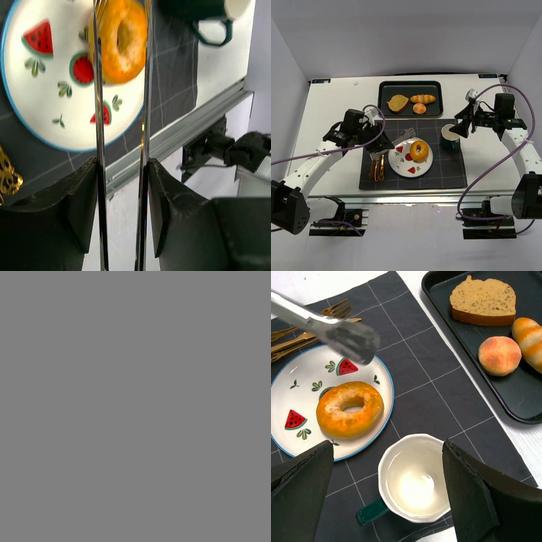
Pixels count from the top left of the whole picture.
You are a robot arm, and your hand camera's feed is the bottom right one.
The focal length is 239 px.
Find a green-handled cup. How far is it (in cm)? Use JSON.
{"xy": [415, 477], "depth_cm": 32.4}
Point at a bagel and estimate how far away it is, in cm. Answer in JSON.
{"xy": [349, 409], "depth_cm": 35.3}
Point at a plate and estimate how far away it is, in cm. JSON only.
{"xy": [294, 393], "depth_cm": 39.3}
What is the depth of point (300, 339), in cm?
43.5
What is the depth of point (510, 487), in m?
0.079
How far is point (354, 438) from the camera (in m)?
0.352
